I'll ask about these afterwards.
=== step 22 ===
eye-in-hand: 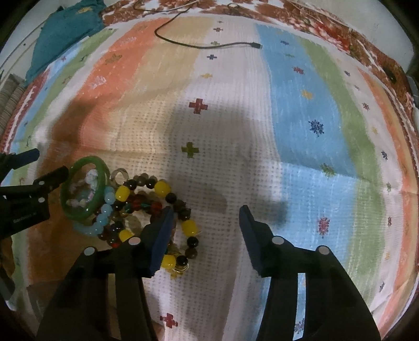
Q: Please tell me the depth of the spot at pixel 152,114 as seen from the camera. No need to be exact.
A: 6 in
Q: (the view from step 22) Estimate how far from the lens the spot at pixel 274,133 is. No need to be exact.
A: 6 in
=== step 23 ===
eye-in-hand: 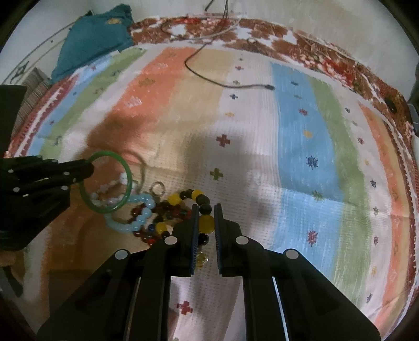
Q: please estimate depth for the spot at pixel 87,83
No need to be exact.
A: 13 in
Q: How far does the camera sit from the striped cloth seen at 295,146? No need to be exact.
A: 9 in
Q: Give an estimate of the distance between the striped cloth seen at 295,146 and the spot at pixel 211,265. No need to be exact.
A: 8 in
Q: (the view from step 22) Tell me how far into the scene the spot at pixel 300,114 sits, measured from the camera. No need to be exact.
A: 6 in
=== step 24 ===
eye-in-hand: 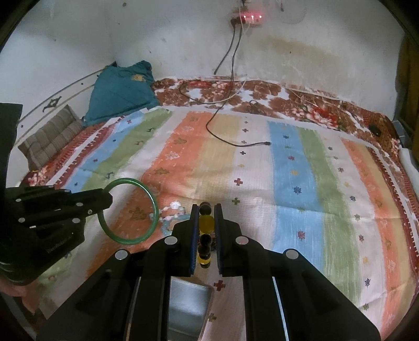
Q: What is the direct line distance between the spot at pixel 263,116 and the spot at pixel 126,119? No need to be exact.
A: 23 in
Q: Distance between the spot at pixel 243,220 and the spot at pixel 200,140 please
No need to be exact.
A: 11 in
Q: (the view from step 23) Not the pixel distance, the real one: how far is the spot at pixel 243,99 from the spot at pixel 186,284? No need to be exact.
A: 12 in
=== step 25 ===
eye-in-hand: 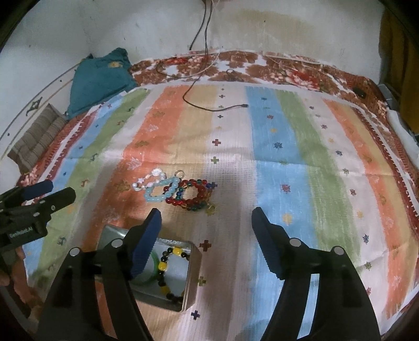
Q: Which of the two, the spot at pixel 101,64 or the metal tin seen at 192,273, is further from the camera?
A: the spot at pixel 101,64
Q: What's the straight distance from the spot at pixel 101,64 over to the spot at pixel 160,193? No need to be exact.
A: 39 in
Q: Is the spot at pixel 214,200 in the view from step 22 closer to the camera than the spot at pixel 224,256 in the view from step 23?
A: no
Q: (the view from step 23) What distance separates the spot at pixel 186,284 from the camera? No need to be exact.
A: 6 in
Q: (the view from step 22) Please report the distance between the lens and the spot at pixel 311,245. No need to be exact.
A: 5 in
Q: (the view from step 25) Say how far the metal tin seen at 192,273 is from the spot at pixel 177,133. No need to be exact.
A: 13 in
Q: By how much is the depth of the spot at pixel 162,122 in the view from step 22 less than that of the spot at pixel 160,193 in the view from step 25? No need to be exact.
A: 6 in
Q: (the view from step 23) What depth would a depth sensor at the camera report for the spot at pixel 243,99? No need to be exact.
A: 11 in
